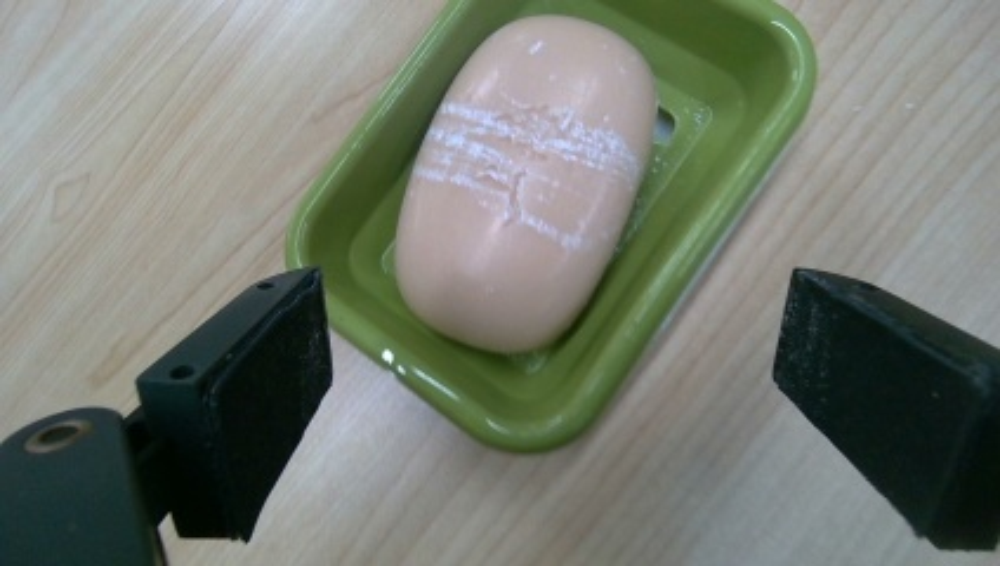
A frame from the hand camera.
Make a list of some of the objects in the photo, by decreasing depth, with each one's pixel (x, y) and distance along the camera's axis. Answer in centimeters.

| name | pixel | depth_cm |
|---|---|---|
| green soap dish | [737, 79] | 14.6 |
| beige soap bar | [529, 168] | 12.9 |

